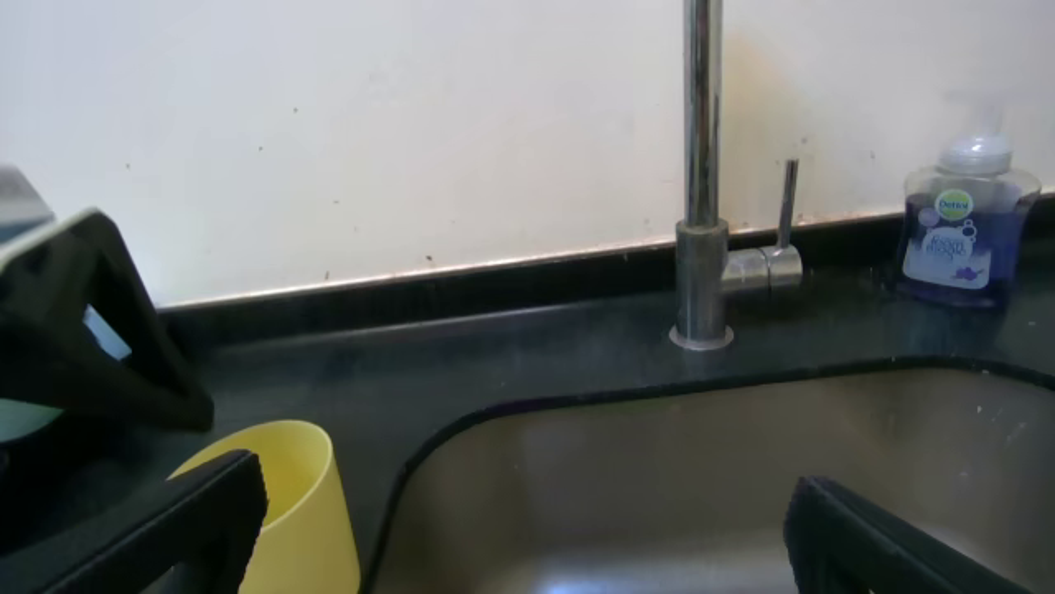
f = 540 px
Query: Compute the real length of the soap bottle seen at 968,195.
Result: approximately 6.3 inches
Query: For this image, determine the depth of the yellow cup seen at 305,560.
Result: approximately 8.8 inches
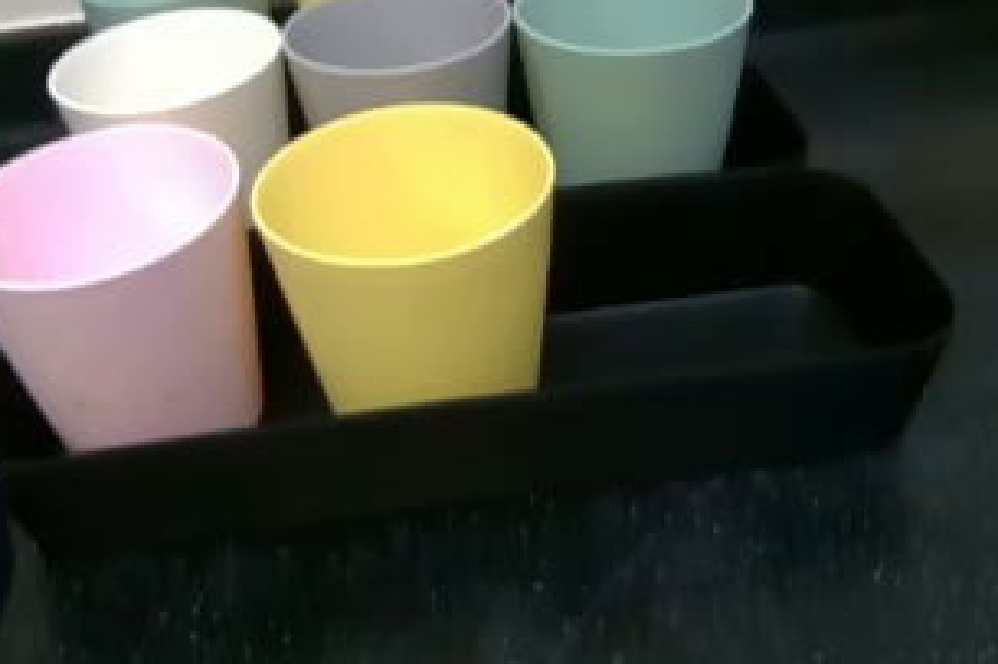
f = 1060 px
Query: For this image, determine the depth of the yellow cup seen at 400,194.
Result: approximately 11.8 inches
